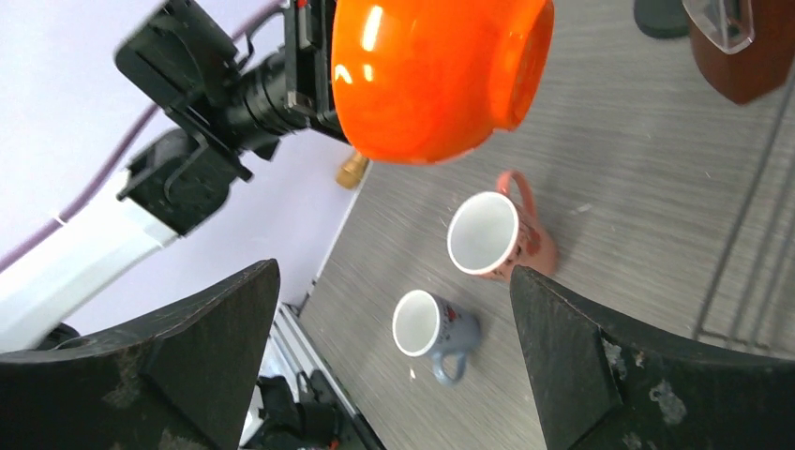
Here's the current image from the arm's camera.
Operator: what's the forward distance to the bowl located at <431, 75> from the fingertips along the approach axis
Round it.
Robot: About 0.05m along the axis.
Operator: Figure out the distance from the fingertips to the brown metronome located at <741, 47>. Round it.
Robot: 0.34m from the fingertips.
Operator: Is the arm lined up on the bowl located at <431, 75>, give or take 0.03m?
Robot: no
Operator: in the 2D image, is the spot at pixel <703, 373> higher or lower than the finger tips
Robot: The spot at pixel <703, 373> is lower in the 2D image.
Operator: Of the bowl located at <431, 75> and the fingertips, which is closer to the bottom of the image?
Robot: The fingertips are nearer the bottom of the image than the bowl located at <431, 75>.
